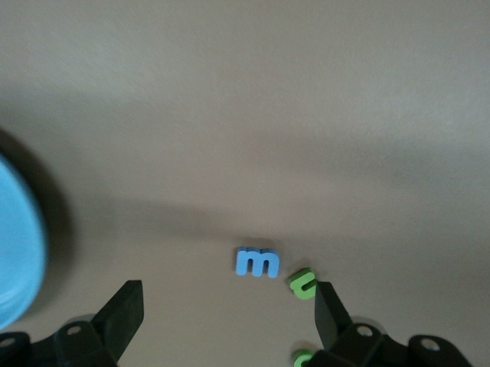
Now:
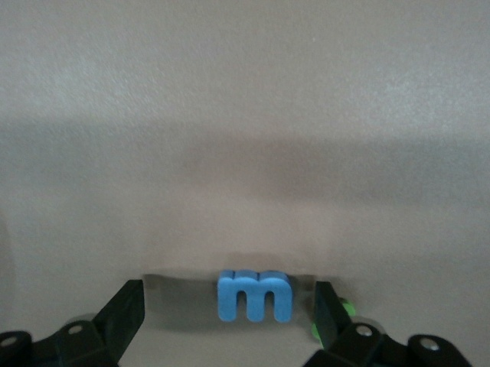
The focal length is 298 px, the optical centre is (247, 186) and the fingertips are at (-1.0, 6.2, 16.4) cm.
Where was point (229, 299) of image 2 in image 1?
[244, 262]
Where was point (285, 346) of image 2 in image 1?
[271, 291]
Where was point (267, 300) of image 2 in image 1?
[264, 265]
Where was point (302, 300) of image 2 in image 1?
[285, 266]
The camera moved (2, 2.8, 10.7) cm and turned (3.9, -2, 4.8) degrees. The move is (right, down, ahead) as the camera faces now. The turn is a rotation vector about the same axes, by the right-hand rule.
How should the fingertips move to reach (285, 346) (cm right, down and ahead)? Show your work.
Same point in image 1: (271, 291)
Lens distortion: small
Corrected for the turn = (271, 291) rotated by (-3.9, 2, -4.8) degrees = (292, 312)
Parallax in y = 312 − 346 = -34 px
Pixels from centre = 312 − 186 = 126 px
Depth = (focal length × move down − pixels from centre × move ahead) ÷ parallax = (298 × 2.8 − 126 × 10.7) ÷ (-34) = (834.4 − 1348.2) ÷ (-34) = -513.8 ÷ (-34) = 15.1 cm
Right of the camera ≈ 2.0 cm
Down from the camera ≈ 8.2 cm
Offset = (right, down, depth) − fingertips = (2.0, 8.2, 15.1) − (-1.0, 6.2, 16.4) = (3.0, 2.0, -1.3) cm
Between the fingers? no
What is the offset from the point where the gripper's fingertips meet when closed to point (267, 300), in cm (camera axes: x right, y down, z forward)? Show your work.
Same point in image 1: (264, 265)
Lens distortion: small
Corrected for the turn = (264, 265) rotated by (-3.9, 2, -4.8) degrees = (282, 285)
Parallax in x = 282 − 267 = 15 px
Pixels from centre = 282 − 247 = 35 px
Depth = (focal length × move right − pixels from centre × move ahead) ÷ parallax = (298 × 2 − 35 × 10.7) ÷ 15 = (596 − 374.5) ÷ 15 = 221.5 ÷ 15 = 14.8 cm
Right of the camera = (x − centre x) × depth ÷ focal length = (267 − 247) × 14.8 ÷ 298 = 1.0 cm
Down from the camera = (y − centre y) × depth ÷ focal length = (300 − 186) × 14.8 ÷ 298 = 5.7 cm
Offset = (right, down, depth) − fingertips = (1.0, 5.7, 14.8) − (-1.0, 6.2, 16.4) = (2.0, -0.5, -1.6) cm
Between the fingers? maybe
